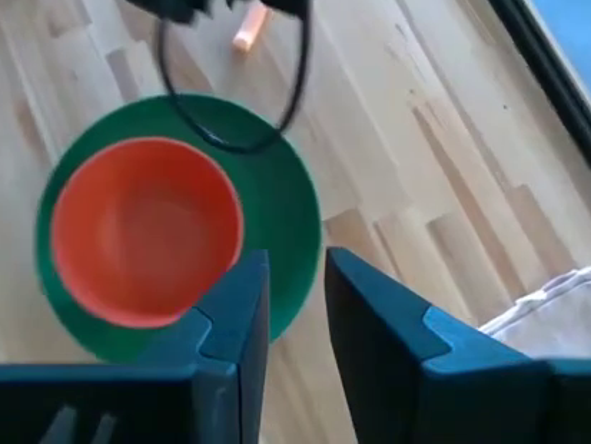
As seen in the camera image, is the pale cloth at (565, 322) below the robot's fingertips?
Yes.
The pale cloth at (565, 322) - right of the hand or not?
Yes
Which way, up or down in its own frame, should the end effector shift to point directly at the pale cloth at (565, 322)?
Go down.
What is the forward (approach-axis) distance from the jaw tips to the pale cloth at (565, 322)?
That'd be 26.5cm.
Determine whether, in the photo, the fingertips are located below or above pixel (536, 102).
In the photo, the fingertips are below pixel (536, 102).
